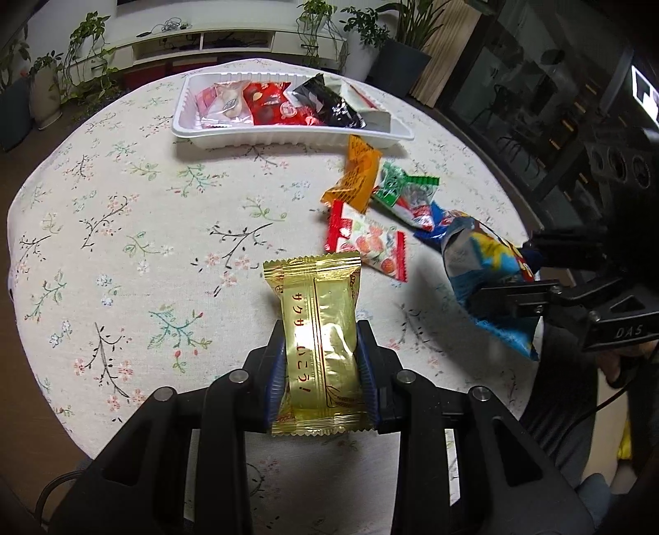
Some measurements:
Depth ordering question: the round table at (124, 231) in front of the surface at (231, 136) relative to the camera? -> yes
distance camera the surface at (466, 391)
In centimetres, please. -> around 14.0 cm
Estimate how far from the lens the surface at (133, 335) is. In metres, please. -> around 0.112 m
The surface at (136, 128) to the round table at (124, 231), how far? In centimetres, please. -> around 16.6 cm
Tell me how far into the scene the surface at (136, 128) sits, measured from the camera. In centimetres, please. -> around 20.6 cm
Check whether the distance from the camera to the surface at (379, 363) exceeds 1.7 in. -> yes
